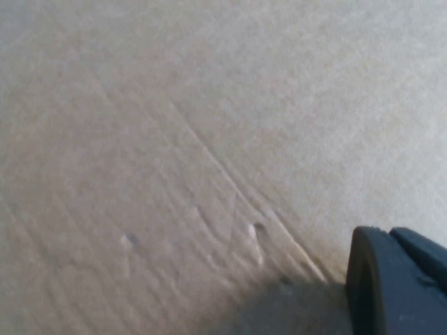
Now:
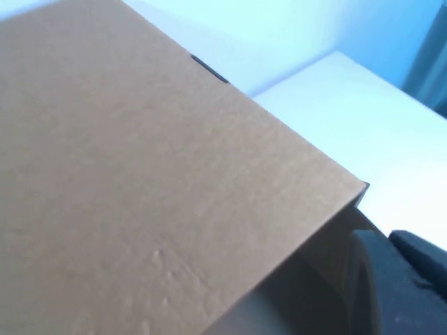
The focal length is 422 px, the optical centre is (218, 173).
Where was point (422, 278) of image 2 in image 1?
on the gripper
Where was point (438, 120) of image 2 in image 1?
out of view
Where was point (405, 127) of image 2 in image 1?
out of view
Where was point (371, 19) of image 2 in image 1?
out of view
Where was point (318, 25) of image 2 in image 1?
out of view
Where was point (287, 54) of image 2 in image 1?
out of view
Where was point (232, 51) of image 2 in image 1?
out of view
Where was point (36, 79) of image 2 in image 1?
out of view
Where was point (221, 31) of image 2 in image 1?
out of view
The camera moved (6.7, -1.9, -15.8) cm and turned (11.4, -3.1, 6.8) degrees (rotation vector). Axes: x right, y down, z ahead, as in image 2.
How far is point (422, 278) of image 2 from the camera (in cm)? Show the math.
In image 1: it moves with the camera, so can't triangulate
Estimated depth ≈ 8.9 cm
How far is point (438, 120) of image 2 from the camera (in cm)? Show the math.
In image 1: out of view, so can't triangulate
Estimated depth ≈ 79.2 cm
